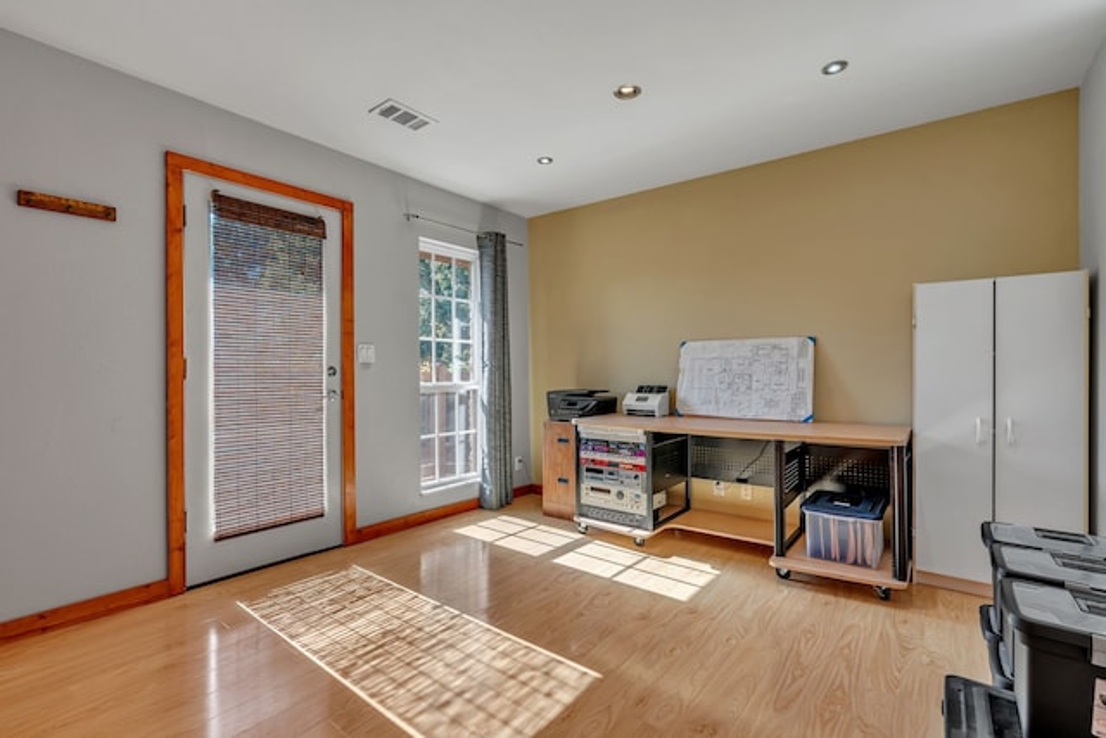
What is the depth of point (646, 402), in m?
3.697
